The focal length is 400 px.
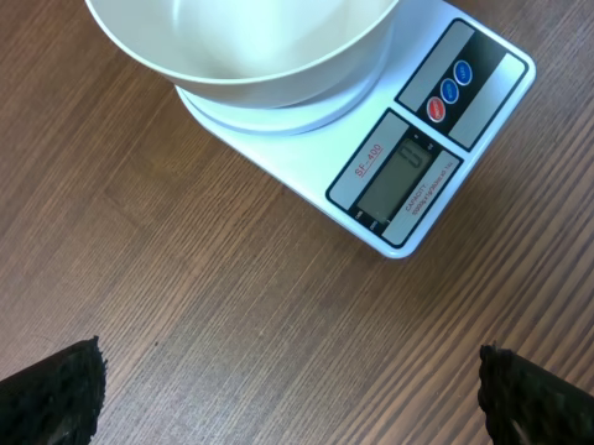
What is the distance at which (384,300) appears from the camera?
0.810 feet

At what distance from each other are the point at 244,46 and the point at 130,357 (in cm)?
21.1

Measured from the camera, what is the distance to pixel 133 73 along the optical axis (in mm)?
295

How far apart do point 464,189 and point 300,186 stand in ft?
0.34

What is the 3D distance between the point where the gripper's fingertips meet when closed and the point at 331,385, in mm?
163

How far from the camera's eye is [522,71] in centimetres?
24.2

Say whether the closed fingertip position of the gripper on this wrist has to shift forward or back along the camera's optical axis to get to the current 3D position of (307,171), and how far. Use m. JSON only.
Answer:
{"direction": "forward", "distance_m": 0.147}

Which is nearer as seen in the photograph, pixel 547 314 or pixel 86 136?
pixel 547 314

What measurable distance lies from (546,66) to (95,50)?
0.32 m

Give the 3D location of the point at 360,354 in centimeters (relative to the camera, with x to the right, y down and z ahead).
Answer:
(3.9, 8.0, 24.4)

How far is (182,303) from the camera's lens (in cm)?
26.3

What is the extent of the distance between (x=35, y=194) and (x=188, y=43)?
160 mm

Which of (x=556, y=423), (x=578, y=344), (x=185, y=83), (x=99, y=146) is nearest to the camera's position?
(x=556, y=423)

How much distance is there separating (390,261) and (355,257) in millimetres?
22

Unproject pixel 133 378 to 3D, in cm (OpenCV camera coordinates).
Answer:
(-10.6, 10.1, 25.9)

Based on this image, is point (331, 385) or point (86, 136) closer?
point (331, 385)

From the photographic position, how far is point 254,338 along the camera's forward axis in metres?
0.25

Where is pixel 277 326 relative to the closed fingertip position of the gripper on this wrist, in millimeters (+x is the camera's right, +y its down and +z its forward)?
(-12, 32, 157)

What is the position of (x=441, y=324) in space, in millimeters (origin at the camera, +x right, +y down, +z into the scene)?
(87, 62, 240)

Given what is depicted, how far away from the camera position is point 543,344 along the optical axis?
0.23 meters

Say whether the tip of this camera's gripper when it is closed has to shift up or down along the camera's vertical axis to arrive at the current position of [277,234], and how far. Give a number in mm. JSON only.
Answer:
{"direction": "up", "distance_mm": 26}

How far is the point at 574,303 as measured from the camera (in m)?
0.23

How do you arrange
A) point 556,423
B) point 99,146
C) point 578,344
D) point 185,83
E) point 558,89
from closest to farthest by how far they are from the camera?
point 556,423 < point 185,83 < point 578,344 < point 558,89 < point 99,146

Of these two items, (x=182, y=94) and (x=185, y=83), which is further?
(x=182, y=94)

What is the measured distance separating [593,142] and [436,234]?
0.11 metres

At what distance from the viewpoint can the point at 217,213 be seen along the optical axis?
0.27 m

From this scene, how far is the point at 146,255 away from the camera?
271 mm
